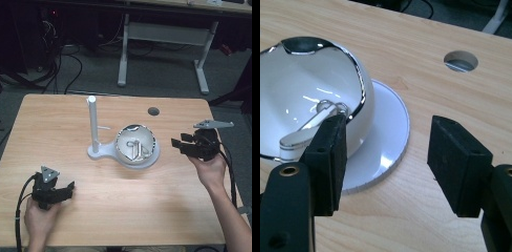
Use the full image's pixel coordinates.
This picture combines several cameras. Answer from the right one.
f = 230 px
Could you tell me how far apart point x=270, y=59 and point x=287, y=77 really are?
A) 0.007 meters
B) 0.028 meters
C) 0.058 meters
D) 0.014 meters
B

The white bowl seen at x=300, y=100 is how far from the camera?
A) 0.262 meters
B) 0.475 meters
A

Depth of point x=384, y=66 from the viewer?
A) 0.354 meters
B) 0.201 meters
A

